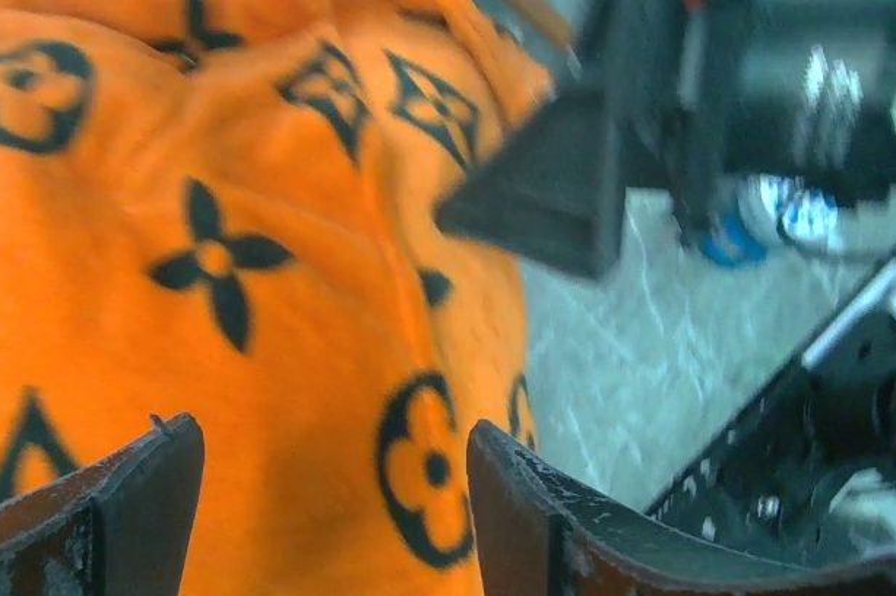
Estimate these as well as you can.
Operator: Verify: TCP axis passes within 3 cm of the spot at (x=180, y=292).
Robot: No.
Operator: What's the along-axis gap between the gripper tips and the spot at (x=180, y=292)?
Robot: About 6 cm, forward only.
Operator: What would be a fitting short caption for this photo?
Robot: Robot gripper over orange patterned cloth
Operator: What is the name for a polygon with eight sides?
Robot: An octagon
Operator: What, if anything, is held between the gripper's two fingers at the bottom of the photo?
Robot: The fingers are apart and don't appear to be holding anything.
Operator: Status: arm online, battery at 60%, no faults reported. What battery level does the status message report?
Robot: The battery is at 60%.
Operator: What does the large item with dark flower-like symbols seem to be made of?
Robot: Soft fabric
